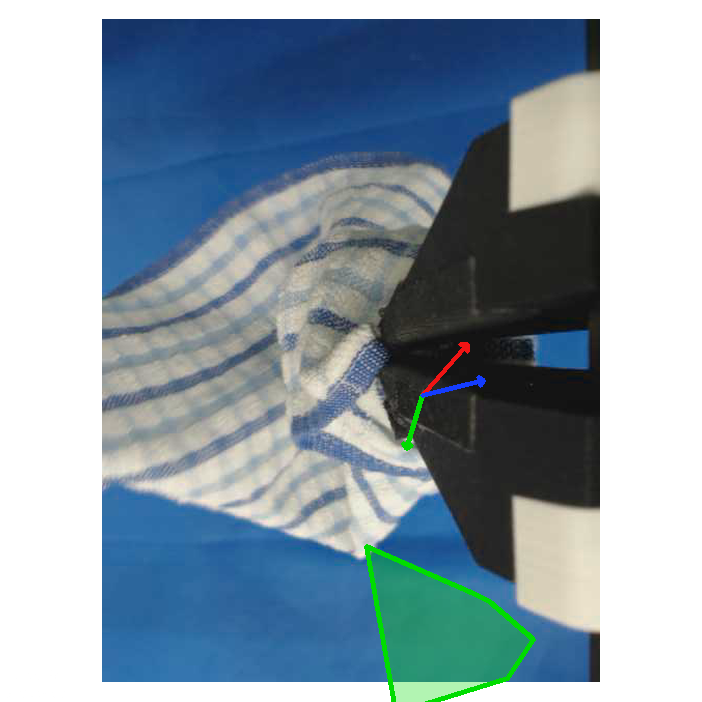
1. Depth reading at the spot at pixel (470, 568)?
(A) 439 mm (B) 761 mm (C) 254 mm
(A)
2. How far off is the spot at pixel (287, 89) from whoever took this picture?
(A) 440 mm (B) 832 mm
(A)
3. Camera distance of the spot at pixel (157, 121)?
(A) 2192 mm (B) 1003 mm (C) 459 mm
(C)
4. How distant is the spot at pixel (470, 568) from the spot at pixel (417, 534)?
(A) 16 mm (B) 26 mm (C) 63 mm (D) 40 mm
(D)
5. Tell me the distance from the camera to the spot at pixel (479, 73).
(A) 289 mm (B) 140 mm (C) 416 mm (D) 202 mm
(C)
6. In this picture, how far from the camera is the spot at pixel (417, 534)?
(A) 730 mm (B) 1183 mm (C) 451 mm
(C)
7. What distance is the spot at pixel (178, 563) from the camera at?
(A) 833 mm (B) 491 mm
(B)
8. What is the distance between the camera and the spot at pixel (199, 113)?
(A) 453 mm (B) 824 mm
(A)
